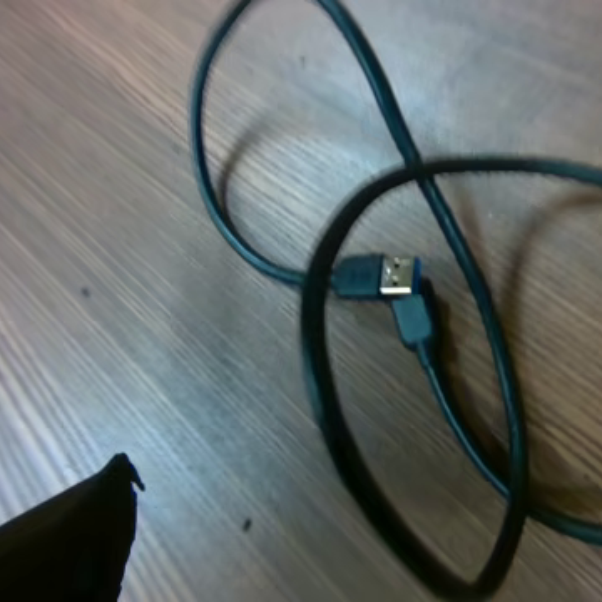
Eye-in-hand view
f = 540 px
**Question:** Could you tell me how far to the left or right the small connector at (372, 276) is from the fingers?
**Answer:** left by 0.1in

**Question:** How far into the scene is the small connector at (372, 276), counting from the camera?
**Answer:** about 7.1in

